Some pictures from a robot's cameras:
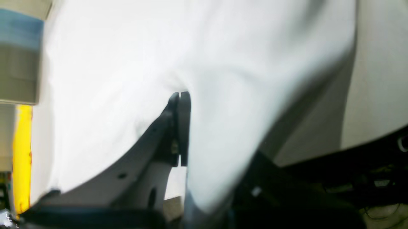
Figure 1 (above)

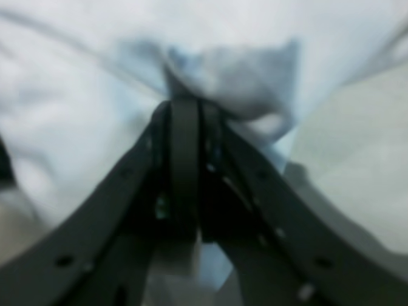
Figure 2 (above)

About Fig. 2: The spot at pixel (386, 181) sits 5 inches from the camera.
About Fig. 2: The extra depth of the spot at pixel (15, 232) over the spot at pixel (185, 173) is 4 inches.
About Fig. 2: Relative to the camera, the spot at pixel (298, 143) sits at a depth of 5 inches.
